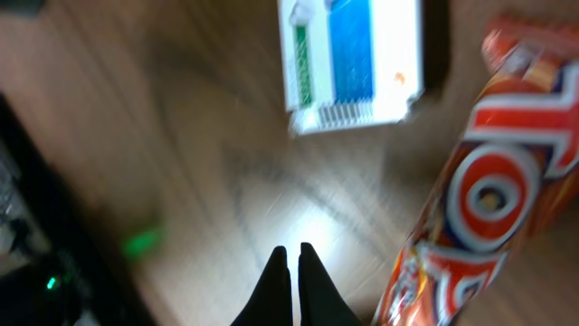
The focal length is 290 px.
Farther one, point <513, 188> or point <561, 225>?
Point <561, 225>
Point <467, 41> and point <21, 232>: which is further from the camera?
Point <21, 232>
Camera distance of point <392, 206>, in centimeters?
13.1cm
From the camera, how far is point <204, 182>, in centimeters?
18.1cm
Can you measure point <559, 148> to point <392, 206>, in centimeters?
6.3cm
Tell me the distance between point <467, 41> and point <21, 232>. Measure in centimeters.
35.9cm
